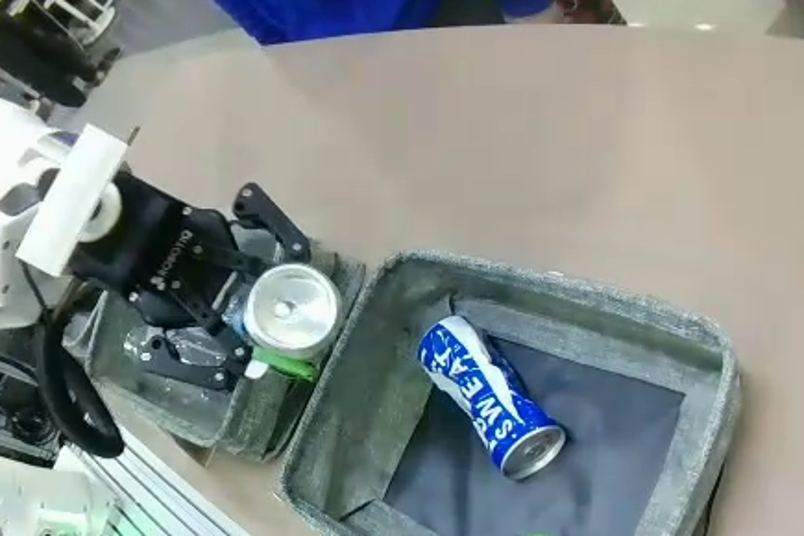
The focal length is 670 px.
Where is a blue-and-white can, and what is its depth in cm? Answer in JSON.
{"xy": [523, 437], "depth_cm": 42.8}
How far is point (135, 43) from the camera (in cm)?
350.0
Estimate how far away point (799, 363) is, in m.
0.366
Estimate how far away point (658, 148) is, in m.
0.486
